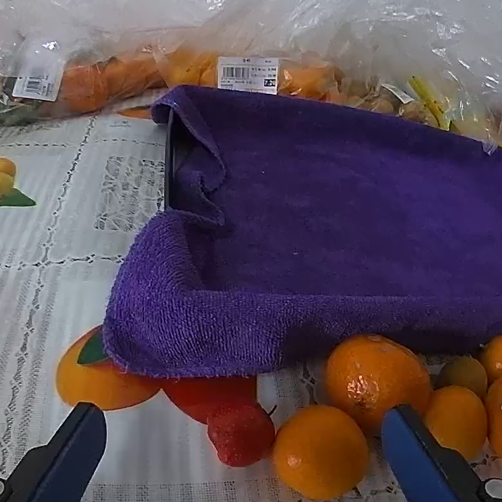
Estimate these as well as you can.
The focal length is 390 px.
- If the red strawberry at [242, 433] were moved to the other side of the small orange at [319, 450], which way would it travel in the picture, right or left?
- Right
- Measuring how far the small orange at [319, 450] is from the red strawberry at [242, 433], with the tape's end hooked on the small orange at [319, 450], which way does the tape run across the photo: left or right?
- Left
